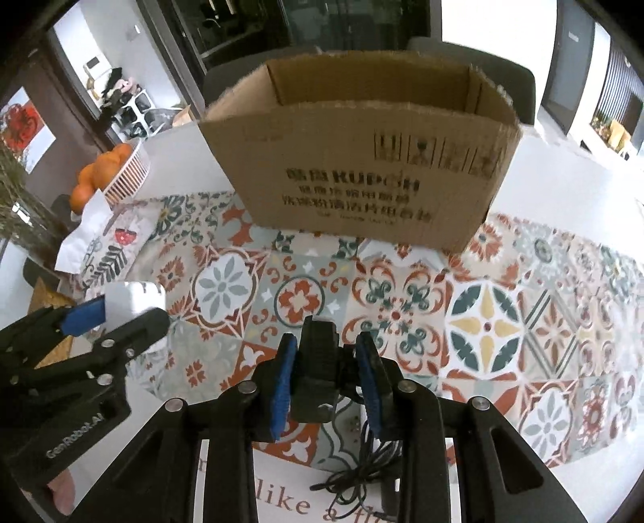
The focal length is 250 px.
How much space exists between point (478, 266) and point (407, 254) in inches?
3.05

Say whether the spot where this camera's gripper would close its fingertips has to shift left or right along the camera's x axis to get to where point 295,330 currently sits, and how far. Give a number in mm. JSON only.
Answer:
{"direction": "left", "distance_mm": 29}

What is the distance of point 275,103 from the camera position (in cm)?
24.7

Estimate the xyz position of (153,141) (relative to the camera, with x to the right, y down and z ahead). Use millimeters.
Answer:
(-519, -409, 531)

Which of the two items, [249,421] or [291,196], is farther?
[291,196]

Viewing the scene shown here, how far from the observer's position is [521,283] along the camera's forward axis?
202 mm

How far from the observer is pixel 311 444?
0.583 feet

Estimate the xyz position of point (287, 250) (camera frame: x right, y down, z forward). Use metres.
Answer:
(-0.040, -0.028, 0.264)

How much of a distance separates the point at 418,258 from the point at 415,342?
83 millimetres

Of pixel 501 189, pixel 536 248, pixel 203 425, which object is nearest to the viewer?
pixel 203 425

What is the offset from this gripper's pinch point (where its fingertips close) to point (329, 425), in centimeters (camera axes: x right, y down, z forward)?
(0.2, 8.9, 5.4)

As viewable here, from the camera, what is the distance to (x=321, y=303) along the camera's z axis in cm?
23.2

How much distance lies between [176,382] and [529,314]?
1.243 feet

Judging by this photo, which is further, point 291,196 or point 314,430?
point 291,196

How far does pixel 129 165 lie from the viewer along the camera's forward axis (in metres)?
0.354

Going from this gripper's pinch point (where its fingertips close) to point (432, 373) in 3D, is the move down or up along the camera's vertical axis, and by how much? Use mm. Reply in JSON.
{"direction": "down", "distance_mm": 46}

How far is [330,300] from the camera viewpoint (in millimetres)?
232

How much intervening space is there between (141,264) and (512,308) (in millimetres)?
484

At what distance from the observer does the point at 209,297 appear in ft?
0.841

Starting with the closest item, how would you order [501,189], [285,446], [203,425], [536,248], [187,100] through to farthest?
1. [203,425]
2. [285,446]
3. [536,248]
4. [501,189]
5. [187,100]

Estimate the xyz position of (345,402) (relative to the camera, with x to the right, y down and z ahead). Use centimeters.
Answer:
(1.6, 10.5, 19.0)

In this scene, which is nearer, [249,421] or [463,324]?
[249,421]

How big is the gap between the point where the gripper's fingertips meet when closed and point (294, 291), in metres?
0.119

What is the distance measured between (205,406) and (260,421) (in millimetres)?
21

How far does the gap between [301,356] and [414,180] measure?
0.448 feet

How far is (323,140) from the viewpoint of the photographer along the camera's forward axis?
0.146 m

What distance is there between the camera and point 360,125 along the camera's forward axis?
12.8 cm
